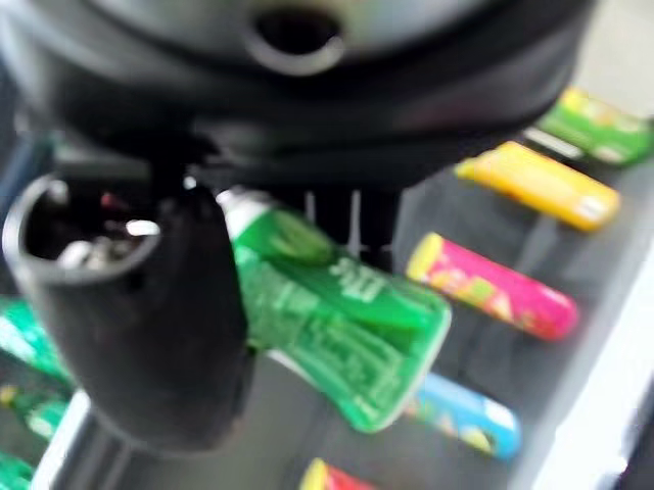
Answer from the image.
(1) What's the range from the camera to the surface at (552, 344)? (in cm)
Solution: around 33.2 cm
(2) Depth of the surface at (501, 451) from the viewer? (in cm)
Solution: around 30.9 cm
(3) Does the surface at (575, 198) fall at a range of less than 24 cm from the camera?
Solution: nope
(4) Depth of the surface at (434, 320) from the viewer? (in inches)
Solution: around 3.2 in
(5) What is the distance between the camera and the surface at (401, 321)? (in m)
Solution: around 0.079 m
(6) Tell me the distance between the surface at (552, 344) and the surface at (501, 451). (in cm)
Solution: around 12.4 cm
